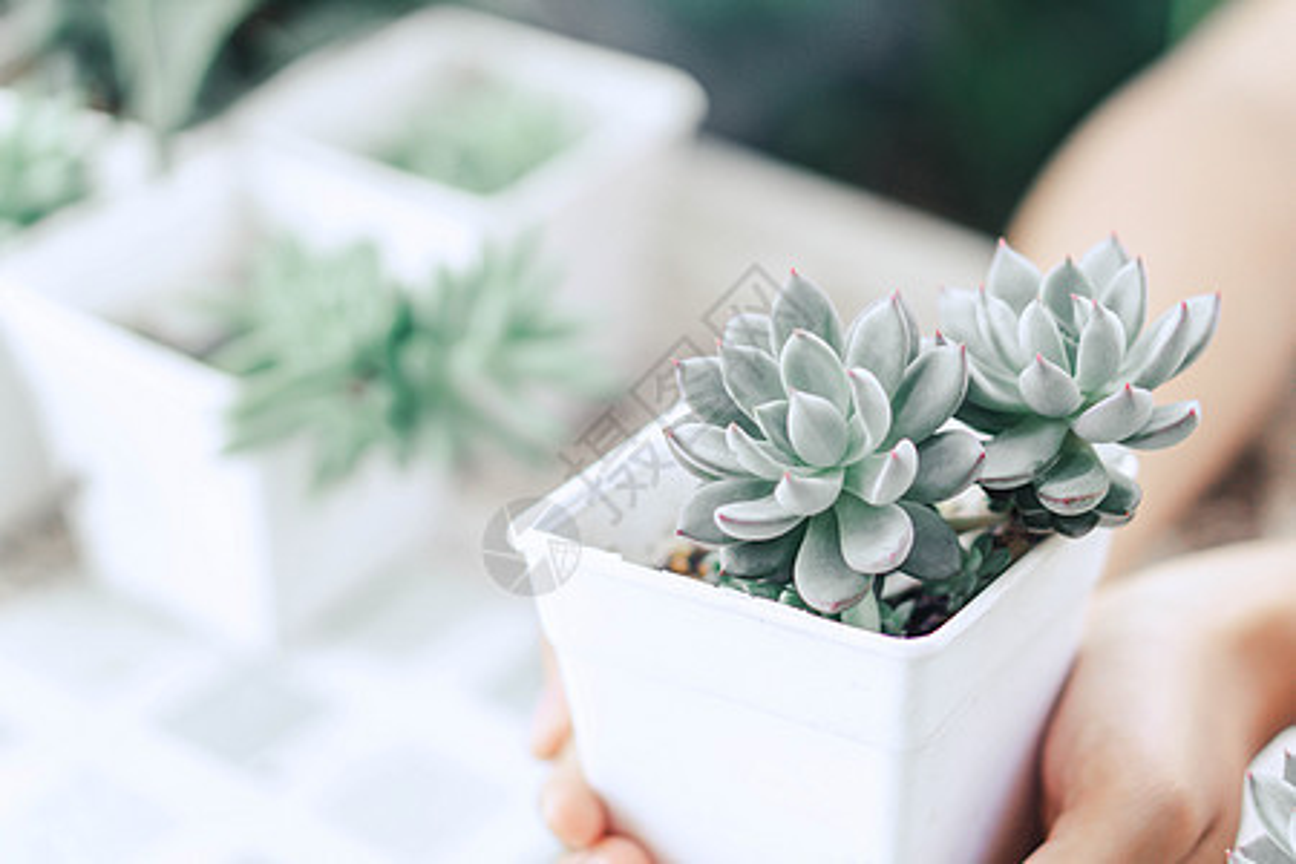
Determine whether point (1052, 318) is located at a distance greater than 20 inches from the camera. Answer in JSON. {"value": false}
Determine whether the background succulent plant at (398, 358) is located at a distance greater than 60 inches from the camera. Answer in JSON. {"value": false}
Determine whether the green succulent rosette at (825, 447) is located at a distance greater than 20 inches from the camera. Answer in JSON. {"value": false}
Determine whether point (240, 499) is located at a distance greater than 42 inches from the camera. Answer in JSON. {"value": false}
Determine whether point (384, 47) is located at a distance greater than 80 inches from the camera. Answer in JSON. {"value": false}
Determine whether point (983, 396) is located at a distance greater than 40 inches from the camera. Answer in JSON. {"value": false}
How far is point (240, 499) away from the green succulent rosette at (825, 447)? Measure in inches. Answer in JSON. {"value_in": 11.3}
